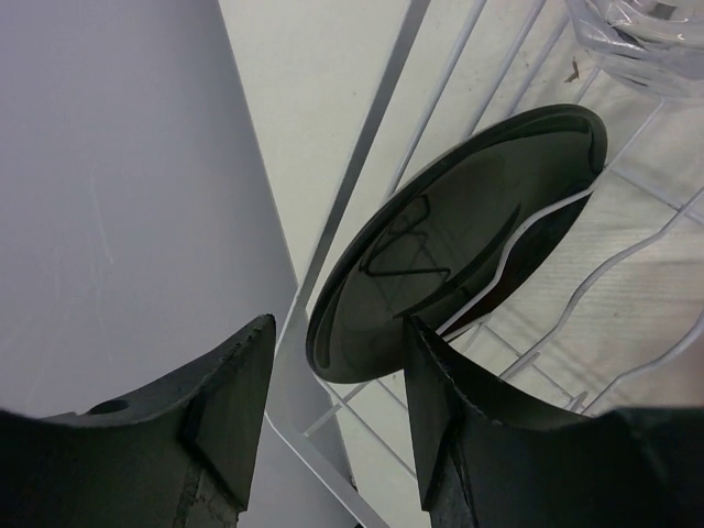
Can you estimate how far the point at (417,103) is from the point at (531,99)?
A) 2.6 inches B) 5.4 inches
A)
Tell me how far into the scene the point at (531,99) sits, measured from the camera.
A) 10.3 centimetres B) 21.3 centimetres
B)
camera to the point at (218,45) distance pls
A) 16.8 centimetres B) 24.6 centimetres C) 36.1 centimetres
C)
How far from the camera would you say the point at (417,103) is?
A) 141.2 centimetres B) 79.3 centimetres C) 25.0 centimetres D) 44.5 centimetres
C)
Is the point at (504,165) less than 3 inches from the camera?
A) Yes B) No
B)
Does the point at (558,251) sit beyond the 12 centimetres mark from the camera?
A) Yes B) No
A)
